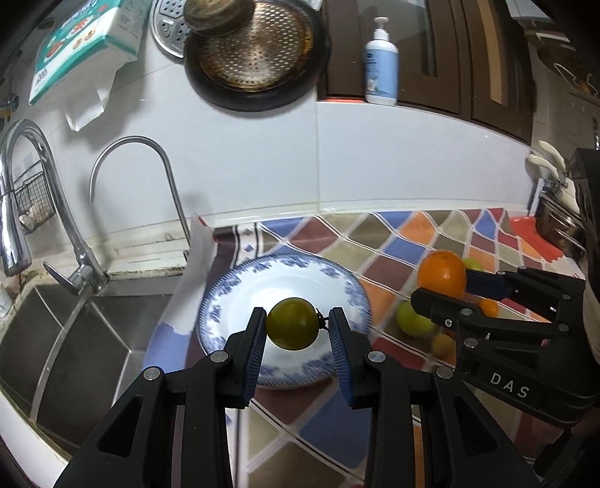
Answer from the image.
Operator: Which of the orange at pixel x=442, y=272 or the small green citrus fruit at pixel x=292, y=328 does not have the other one to its left, from the camera's view?
(1) the orange (2) the small green citrus fruit
Robot: (2) the small green citrus fruit
Operator: If the robot visits the small green citrus fruit at pixel x=292, y=328 first and then the orange at pixel x=442, y=272, which way does it travel between them, right or left?
(1) left (2) right
Robot: (2) right
